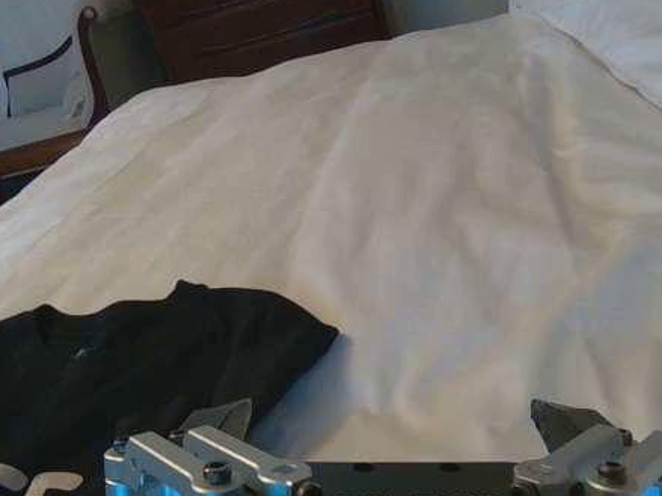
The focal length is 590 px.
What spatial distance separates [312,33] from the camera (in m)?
2.87

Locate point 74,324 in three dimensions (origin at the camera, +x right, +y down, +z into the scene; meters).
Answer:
(-0.246, 0.075, 0.579)

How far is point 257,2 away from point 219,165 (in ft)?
7.22

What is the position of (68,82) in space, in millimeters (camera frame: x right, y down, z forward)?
(-1390, -880, 3255)

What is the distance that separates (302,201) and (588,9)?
53.4 centimetres

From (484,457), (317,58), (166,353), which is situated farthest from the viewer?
(317,58)

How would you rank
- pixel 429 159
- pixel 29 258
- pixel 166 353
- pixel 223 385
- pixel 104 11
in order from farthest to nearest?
pixel 104 11
pixel 29 258
pixel 429 159
pixel 166 353
pixel 223 385

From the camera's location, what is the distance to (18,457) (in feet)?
1.39

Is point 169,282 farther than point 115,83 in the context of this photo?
No

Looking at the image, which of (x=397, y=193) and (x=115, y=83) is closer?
(x=397, y=193)

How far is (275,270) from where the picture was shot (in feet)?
1.89

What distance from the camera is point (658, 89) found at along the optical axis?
1.995 ft

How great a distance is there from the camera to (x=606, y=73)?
0.74 m

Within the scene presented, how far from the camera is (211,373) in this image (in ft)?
1.52

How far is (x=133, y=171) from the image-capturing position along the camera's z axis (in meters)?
0.97

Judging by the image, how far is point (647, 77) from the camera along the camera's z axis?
25.03 inches

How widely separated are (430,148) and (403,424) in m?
0.40

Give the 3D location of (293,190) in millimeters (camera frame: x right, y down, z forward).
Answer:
(-44, -68, 721)

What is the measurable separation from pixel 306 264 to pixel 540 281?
0.22m

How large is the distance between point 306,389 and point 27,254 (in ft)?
1.71

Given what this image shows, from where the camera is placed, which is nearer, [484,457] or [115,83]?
[484,457]

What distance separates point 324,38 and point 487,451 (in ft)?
9.13

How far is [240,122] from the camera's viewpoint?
3.425 ft
